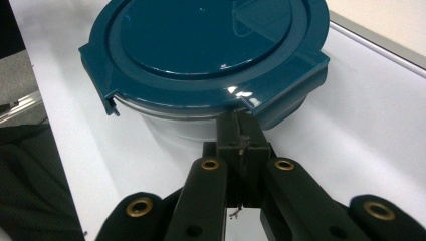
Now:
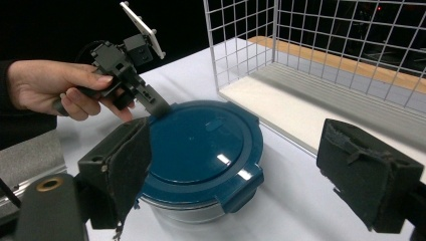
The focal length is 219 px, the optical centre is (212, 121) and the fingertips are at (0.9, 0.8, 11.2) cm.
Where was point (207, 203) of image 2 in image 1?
[228, 109]
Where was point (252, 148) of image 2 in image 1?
[309, 26]
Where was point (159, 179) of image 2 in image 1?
[143, 68]
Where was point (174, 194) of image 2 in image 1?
[169, 93]
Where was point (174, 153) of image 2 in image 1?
[170, 31]
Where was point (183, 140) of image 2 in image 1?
[188, 10]
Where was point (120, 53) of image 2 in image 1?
out of view
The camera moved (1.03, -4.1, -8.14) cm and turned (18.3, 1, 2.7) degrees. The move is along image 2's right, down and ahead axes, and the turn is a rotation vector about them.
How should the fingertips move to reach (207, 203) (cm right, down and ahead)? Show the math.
Same point in image 1: (228, 109)
Lens distortion: small
Corrected for the turn = (228, 109) rotated by (-18.3, -1, -2.7) degrees = (226, 180)
Disparity in y = 180 - 203 = -23 px
Pixels from centre = 180 - 121 = 59 px
Depth = (focal length * move down - pixels from centre * move ahead) / disparity = (219 * (-4.1) - 59 * (-8.14)) / (-23) = (-897.9 - (-480.26)) / (-23) = -417.64 / (-23) = 18.2 cm
Right of the camera = (x - centre x) * depth / focal length = (207 - 212) * 18.2 / 219 = -0.4 cm
Down from the camera = (y - centre y) * depth / focal length = (203 - 121) * 18.2 / 219 = 6.8 cm
From the fingertips = (right, down, depth) - fingertips = (-0.4, 6.8, 18.2) - (0.9, 0.8, 11.2) = (-1.3, 6.0, 7.0) cm
Would the fingertips close on that exact spot? no
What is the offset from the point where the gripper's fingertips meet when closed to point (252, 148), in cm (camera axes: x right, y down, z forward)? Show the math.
Same point in image 1: (309, 26)
Lens distortion: small
Corrected for the turn = (309, 26) rotated by (-18.3, -1, -2.7) degrees = (294, 98)
Disparity in y = 98 - 148 = -50 px
Pixels from centre = 98 - 121 = -23 px
Depth = (focal length * move down - pixels from centre * move ahead) / disparity = (219 * (-4.1) - (-23) * (-8.14)) / (-50) = (-897.9 - 187.22) / (-50) = -1085.12 / (-50) = 21.7 cm
Right of the camera = (x - centre x) * depth / focal length = (252 - 212) * 21.7 / 219 = 4.0 cm
Down from the camera = (y - centre y) * depth / focal length = (148 - 121) * 21.7 / 219 = 2.7 cm
From the fingertips = (right, down, depth) - fingertips = (4.0, 2.7, 21.7) - (0.9, 0.8, 11.2) = (3.1, 1.9, 10.5) cm
Would the fingertips close on that exact spot? no
